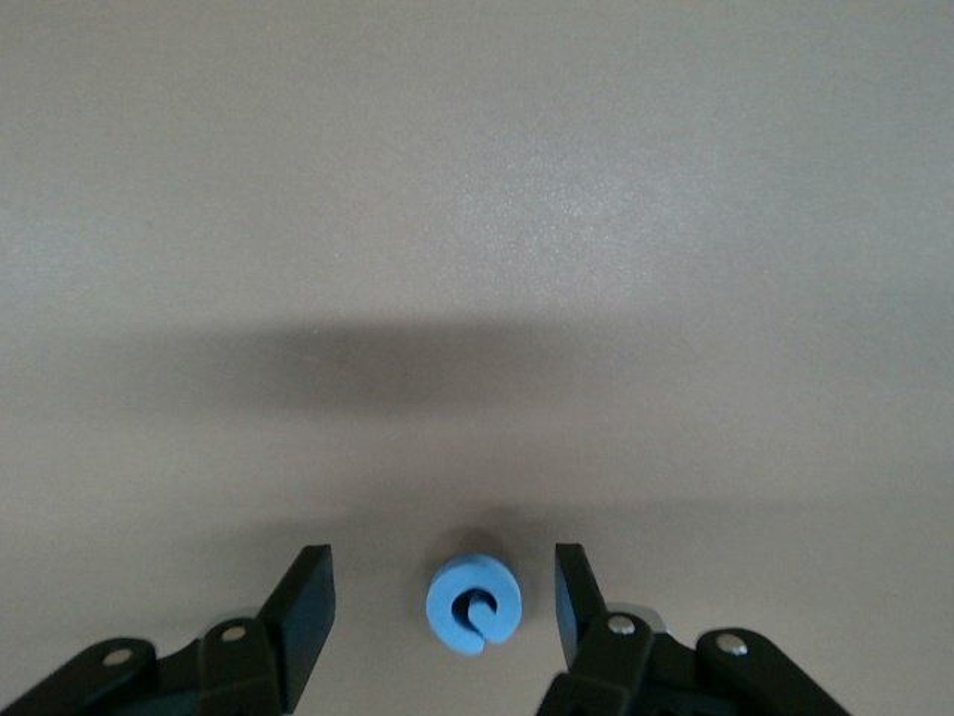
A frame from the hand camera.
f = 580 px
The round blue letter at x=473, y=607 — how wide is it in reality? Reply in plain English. Approximately 3.2 cm.
